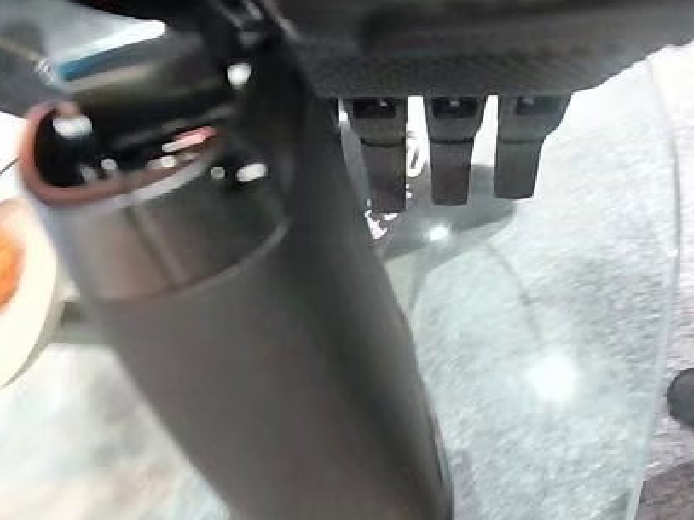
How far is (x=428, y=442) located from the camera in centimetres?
10.4

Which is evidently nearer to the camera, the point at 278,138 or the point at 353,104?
the point at 278,138

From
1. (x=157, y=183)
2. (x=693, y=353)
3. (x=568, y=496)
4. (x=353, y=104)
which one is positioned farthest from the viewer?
(x=693, y=353)

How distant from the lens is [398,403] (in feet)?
0.302

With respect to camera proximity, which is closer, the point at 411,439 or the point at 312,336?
the point at 312,336

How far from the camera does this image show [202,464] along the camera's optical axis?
8.8cm

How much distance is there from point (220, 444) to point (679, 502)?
25.29 inches

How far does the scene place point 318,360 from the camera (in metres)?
0.077

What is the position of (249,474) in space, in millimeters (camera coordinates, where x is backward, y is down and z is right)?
(-88, 35, -15)

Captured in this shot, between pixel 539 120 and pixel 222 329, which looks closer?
pixel 222 329

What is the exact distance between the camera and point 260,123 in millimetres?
63

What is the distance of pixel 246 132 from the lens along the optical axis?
6.1cm

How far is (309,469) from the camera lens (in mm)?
88

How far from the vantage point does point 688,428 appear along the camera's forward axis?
542mm

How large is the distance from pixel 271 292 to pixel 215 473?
0.038 m

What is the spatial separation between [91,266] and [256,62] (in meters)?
0.031

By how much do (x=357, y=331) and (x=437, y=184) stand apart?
0.059 m

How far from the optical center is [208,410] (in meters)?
0.078

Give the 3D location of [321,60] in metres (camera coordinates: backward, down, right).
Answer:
(-0.066, -0.026, -0.003)

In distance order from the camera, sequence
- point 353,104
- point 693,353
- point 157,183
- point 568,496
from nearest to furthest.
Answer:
point 157,183 < point 353,104 < point 568,496 < point 693,353

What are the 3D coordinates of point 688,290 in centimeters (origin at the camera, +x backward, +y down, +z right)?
(-55.6, 3.6, 39.7)

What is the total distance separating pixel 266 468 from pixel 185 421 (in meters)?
0.016

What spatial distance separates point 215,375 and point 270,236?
0.022 m
